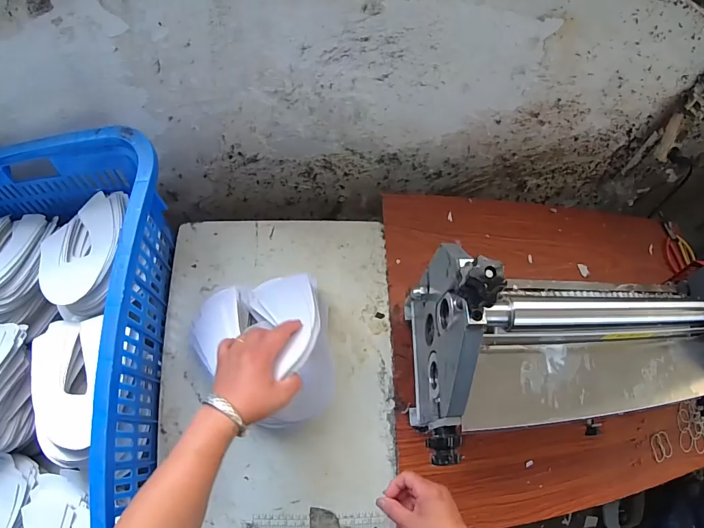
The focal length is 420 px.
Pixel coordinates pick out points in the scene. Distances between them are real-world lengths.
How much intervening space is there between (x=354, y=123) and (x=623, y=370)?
24.00 inches

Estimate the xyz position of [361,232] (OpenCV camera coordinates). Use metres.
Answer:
(0.017, -0.057, 0.760)

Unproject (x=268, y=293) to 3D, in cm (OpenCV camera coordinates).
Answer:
(-12.4, 4.3, 62.0)

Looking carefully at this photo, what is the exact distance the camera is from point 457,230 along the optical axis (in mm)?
769

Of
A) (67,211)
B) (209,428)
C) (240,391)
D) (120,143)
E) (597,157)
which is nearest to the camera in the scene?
(209,428)

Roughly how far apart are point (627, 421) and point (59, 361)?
3.279 feet

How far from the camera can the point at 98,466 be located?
36.5cm

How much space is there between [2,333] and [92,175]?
0.341m

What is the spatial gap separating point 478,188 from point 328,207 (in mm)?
358

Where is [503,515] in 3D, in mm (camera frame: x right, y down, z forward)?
(249, 398, 554)

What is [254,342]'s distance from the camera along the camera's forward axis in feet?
1.537

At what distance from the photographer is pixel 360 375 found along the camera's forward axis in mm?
646

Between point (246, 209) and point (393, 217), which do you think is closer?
point (393, 217)

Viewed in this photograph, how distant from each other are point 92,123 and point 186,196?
0.296m

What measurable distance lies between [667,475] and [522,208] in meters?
0.648

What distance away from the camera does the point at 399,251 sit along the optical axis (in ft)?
2.436

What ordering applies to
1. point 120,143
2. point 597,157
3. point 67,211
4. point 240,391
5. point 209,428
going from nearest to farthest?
point 209,428 → point 240,391 → point 120,143 → point 67,211 → point 597,157

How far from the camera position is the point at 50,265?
577 mm

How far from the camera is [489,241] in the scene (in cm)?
77.3

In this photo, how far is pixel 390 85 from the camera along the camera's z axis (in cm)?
66.8

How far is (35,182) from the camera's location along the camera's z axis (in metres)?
0.619

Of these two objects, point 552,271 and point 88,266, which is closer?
point 88,266
